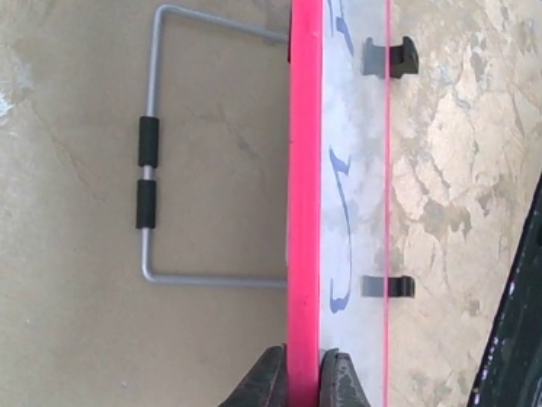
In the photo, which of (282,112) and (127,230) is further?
(282,112)

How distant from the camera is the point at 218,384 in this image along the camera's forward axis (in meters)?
0.35

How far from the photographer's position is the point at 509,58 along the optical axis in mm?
489

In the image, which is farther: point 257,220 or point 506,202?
point 506,202

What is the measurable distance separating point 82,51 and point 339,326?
0.25m

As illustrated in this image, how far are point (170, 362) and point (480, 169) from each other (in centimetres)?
26.9

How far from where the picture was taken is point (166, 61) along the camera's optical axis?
363mm

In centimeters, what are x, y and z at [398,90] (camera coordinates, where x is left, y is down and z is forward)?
(-9.0, -7.8, 43.7)

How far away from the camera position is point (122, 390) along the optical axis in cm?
33.1

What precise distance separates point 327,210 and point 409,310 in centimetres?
30.6

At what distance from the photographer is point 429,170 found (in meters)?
0.44

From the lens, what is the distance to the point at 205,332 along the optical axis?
0.35 metres

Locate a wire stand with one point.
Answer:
(151,182)

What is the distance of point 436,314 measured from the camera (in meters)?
0.43

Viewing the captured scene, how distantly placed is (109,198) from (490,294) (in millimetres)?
285

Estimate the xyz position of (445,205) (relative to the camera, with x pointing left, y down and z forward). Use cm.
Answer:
(-12.7, 0.2, 44.5)

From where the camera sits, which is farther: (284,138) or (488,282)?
(488,282)

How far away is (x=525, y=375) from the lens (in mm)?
457
